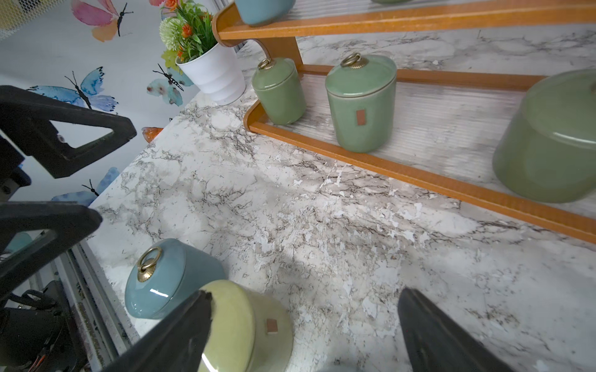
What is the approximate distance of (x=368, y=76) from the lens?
0.718 ft

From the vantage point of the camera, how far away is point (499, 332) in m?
0.169

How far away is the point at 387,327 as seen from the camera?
0.194 meters

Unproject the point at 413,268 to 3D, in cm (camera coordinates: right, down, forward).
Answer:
(11.6, 8.0, 21.1)

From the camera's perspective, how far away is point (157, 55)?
580 mm

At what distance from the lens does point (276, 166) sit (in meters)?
0.350

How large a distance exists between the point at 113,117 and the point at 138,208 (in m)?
0.330

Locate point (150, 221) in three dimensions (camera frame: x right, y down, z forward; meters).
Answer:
(-0.274, 0.064, 0.383)

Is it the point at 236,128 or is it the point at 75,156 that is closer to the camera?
the point at 75,156

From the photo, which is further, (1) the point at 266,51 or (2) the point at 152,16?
(2) the point at 152,16

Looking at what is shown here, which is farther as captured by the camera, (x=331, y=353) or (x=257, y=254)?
(x=257, y=254)

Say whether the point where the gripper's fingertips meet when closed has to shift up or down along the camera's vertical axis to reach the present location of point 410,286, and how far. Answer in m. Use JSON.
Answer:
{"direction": "down", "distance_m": 0.043}

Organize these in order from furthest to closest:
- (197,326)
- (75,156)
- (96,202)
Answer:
(96,202) → (75,156) → (197,326)

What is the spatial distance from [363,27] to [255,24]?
0.473 ft

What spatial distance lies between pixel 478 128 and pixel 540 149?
11.8 centimetres

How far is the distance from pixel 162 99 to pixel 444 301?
76.1 centimetres

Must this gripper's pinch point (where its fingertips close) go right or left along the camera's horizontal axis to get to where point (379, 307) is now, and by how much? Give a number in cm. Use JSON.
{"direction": "right", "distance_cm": 7.8}

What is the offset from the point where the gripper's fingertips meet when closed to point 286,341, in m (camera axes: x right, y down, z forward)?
(-0.013, 0.088, 0.101)

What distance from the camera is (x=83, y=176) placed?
520mm

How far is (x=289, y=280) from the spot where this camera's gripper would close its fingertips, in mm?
160

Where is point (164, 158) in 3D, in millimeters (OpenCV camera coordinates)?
(-313, -57, 483)

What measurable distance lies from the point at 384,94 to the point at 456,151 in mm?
121

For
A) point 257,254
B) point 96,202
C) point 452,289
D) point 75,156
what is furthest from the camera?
point 96,202

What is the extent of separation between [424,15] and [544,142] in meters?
0.127

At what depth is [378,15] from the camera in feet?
0.588

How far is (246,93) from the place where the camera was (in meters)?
0.512

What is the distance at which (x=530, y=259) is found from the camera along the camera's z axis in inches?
7.33
